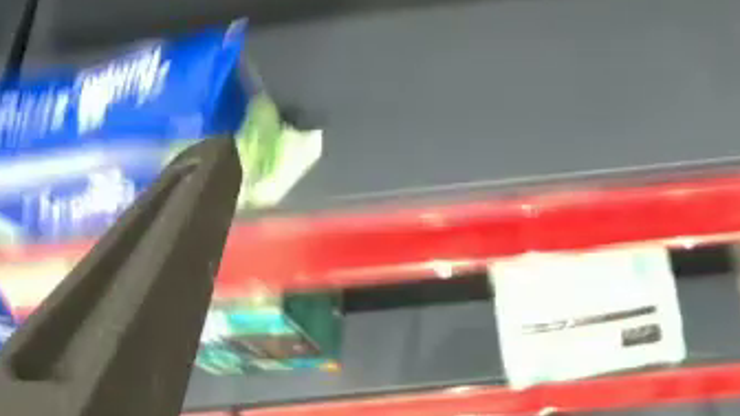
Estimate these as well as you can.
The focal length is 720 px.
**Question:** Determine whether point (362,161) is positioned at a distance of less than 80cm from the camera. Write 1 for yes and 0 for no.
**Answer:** 1

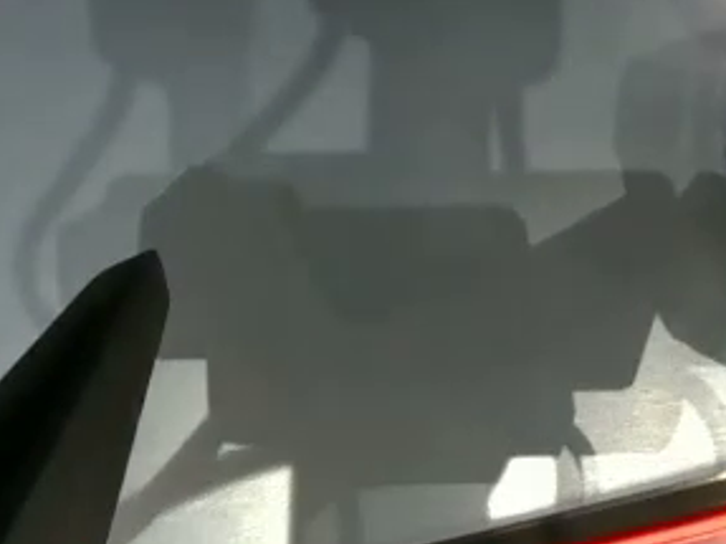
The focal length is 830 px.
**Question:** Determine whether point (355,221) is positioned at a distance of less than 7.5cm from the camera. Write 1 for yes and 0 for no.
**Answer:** 0

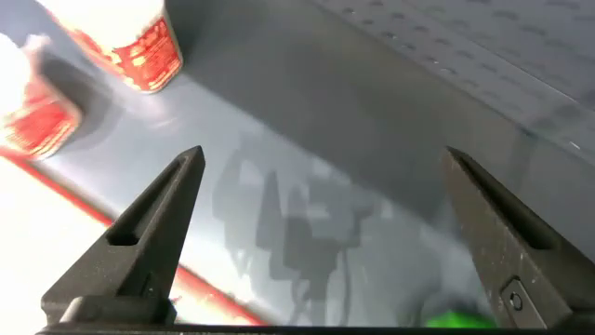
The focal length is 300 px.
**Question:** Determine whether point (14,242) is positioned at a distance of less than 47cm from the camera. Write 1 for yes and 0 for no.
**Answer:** 1

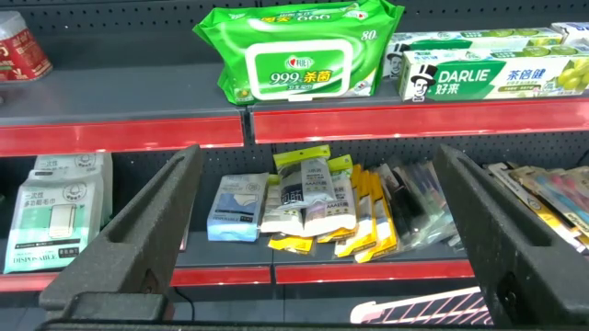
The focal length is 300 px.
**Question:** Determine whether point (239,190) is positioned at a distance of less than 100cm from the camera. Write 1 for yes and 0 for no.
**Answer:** 1

